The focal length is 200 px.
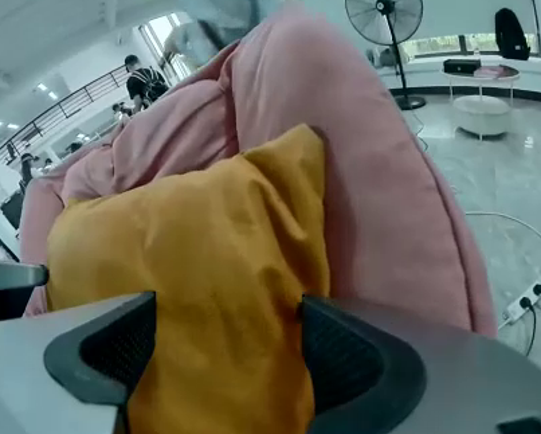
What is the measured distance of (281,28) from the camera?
0.434ft

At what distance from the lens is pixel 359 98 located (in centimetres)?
10.7

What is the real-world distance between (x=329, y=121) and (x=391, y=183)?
50 mm

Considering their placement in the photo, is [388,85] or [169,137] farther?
[388,85]

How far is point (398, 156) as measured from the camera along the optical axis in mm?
97

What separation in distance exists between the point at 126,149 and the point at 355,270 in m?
0.278

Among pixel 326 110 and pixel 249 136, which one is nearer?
pixel 326 110

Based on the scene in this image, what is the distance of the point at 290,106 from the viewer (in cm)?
13.1

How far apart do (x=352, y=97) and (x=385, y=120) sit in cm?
2.3

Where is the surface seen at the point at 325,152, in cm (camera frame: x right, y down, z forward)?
(3.3, -3.7, 11.7)

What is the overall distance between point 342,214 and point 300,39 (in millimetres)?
128

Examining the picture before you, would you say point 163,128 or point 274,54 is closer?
point 274,54

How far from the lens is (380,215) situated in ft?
0.319

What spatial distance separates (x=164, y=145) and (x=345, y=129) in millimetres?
193

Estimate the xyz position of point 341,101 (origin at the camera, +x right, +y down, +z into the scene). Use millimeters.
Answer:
(44, -65, 108)

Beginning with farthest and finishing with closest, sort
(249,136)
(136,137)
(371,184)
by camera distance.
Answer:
(136,137) > (249,136) > (371,184)

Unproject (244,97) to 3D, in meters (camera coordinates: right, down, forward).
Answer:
(-0.020, -0.114, 0.174)

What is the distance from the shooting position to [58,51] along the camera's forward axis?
4.472 feet

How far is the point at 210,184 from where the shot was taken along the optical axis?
4.49 inches

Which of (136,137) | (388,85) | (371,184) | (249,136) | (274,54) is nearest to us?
(371,184)

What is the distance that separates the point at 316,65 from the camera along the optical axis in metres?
0.116

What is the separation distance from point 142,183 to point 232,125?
137 mm

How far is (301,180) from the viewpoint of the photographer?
112 millimetres
